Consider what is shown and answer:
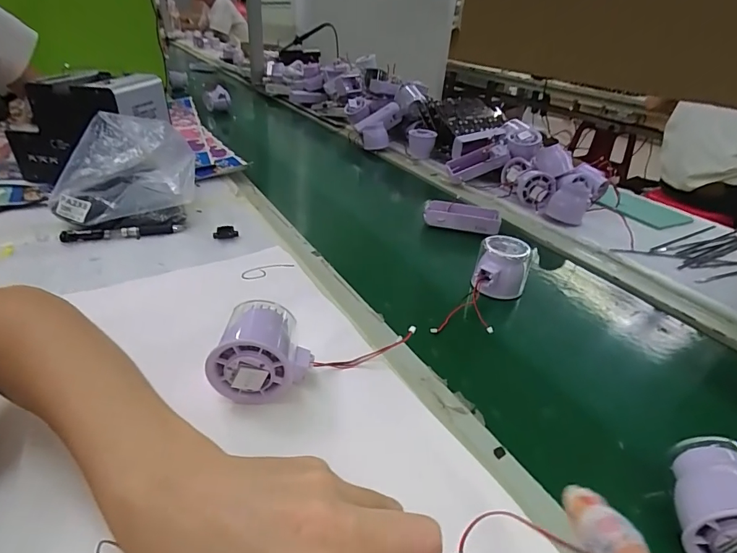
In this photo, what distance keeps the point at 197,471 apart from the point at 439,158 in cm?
77.1

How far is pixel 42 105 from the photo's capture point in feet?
1.90

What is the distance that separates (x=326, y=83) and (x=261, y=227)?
828 millimetres

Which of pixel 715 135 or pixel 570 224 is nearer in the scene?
pixel 570 224

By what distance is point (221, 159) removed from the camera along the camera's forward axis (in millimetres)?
776

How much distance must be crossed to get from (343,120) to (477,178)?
18.84 inches

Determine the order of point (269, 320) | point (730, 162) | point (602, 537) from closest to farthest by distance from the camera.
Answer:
point (602, 537) < point (269, 320) < point (730, 162)

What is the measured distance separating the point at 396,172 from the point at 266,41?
155.8 centimetres

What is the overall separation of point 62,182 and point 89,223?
0.06 m

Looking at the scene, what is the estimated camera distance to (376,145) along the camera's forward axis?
92.3 cm

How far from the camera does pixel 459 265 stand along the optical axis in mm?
660

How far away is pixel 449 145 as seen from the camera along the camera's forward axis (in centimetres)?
82.0

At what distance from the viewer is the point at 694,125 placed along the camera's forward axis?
56.19 inches

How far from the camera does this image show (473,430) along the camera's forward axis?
31.4cm

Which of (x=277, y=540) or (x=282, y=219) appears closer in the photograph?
(x=277, y=540)

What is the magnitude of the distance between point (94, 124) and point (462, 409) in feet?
1.75

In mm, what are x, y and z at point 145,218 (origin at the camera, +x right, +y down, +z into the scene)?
(-278, -72, 529)

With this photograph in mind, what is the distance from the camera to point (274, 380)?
0.30 m

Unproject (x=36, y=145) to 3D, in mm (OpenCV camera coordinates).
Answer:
(-477, -189, 609)

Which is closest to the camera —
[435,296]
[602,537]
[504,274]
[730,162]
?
[602,537]

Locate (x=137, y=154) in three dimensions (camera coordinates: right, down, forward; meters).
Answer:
(-0.291, -0.154, 0.534)

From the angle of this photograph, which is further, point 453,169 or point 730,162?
point 730,162

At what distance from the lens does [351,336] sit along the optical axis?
0.38 m
